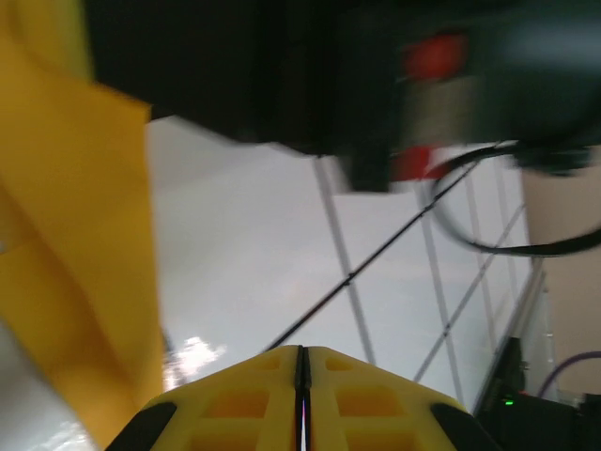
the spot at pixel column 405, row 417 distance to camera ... 0.059 m
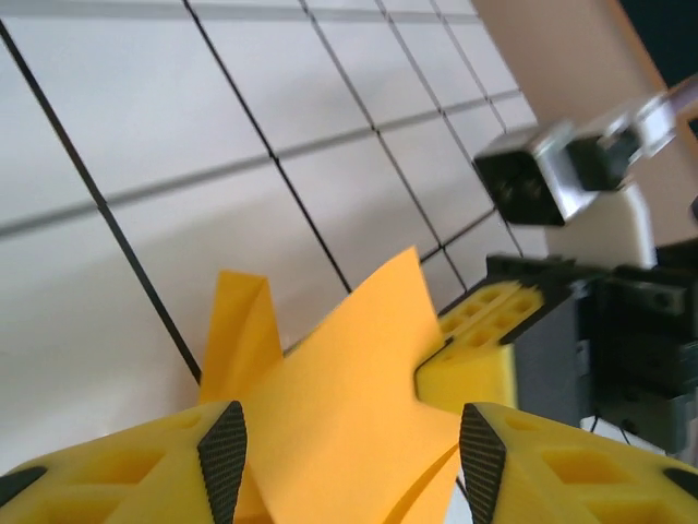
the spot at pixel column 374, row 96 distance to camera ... 0.335 m
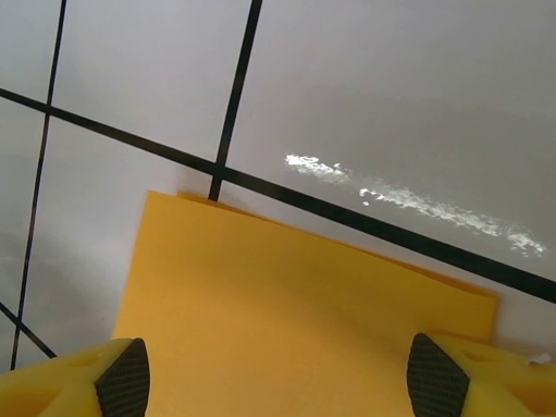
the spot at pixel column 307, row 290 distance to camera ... 0.108 m
